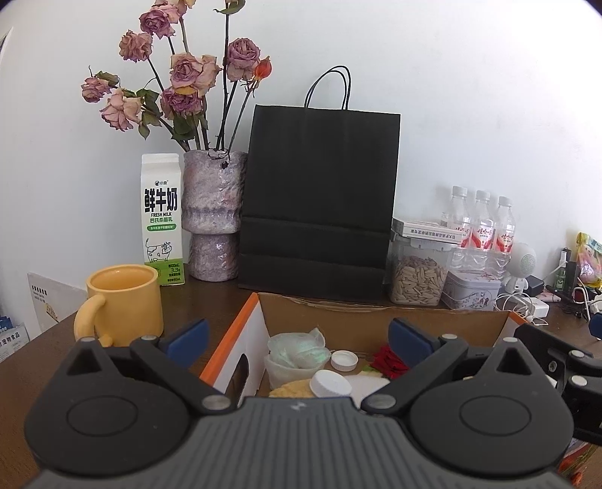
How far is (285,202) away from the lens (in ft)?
1.529

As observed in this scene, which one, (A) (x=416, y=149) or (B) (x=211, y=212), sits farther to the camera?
(A) (x=416, y=149)

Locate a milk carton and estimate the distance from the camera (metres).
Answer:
(162, 218), 0.435 metres

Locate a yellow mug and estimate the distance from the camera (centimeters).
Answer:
(124, 301), 25.8 centimeters

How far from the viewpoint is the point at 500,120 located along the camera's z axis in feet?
1.565

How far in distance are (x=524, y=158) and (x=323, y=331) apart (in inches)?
24.95

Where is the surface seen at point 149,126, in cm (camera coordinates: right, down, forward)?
(-35.7, -29.9, 55.4)

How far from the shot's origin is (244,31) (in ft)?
1.606

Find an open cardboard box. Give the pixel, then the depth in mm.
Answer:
[376, 320], 295 mm

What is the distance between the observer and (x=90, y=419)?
1.64 inches

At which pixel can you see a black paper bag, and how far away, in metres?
(319,196), 0.457 metres

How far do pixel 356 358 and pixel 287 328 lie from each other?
0.085 m

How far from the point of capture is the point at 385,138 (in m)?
0.418

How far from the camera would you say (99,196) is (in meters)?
0.613

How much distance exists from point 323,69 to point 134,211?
1.810ft

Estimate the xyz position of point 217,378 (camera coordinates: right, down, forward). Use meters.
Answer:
(-0.055, 0.086, 0.170)

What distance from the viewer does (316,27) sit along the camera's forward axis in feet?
1.561

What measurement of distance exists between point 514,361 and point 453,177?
0.558 meters

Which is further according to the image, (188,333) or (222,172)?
(222,172)

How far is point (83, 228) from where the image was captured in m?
0.641

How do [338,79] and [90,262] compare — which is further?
[90,262]
